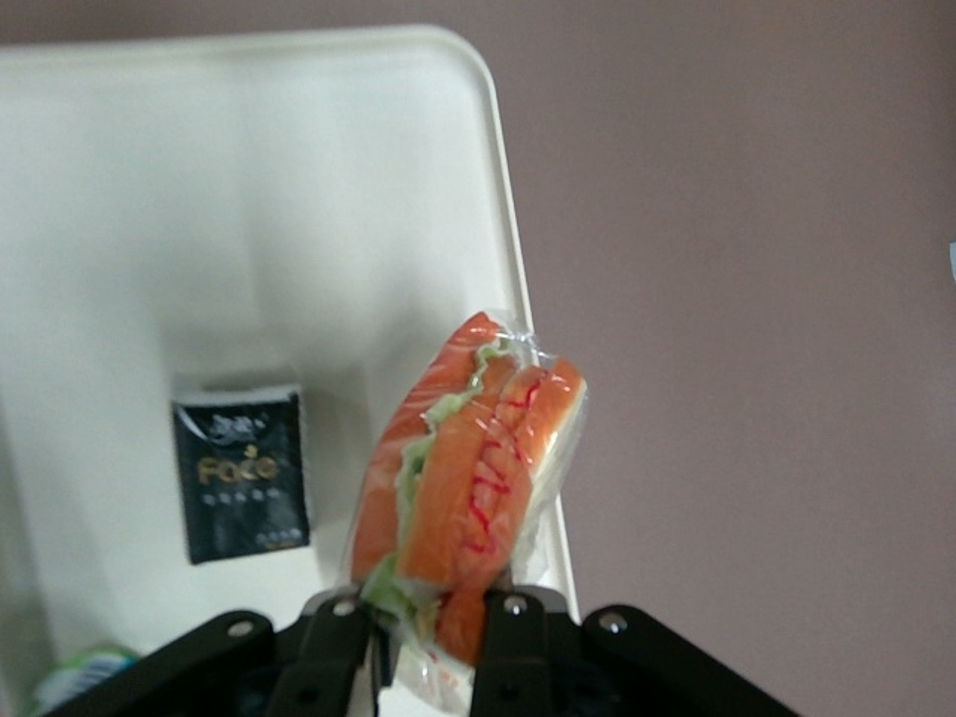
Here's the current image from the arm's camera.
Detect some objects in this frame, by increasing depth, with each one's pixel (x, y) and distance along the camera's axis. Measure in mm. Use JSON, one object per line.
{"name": "black packet", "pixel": [239, 453], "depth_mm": 251}
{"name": "white plastic tray", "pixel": [327, 208], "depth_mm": 282}

